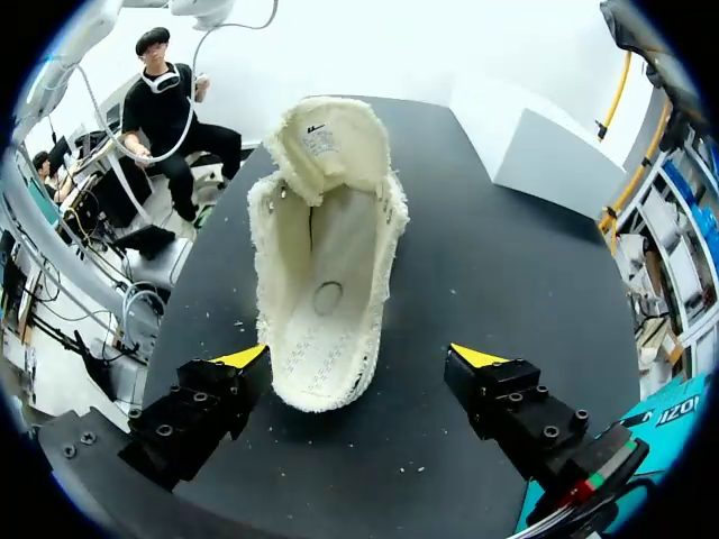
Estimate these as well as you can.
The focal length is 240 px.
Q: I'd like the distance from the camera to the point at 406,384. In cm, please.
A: 16.7 cm
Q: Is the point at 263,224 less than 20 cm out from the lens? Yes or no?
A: yes
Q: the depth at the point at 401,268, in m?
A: 0.225 m
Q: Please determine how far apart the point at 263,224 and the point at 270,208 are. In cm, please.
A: 1.3 cm
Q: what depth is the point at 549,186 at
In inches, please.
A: 11.3 in
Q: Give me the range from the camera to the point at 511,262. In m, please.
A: 0.235 m
